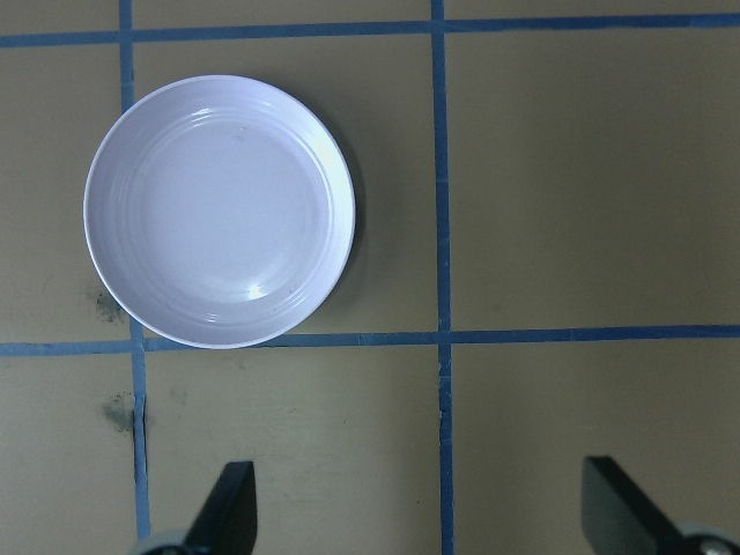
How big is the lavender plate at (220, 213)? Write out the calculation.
Real size ≈ 19.8 cm
Edge pixels: (219, 75), (219, 348)
Size in pixels = 348 - 75 = 273 px
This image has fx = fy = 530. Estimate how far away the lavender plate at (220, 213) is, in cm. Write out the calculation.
Distance from the camera = focal length × real size / size in pixels = 530 × 19.8 / 273 = 38.4 cm
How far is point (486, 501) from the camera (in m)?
0.42
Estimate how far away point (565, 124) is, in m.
0.41
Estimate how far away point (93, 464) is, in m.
0.42
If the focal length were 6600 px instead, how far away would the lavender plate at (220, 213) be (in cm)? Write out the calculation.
Distance from the camera = focal length × real size / size in pixels = 6600 × 19.8 / 273 = 478.7 cm
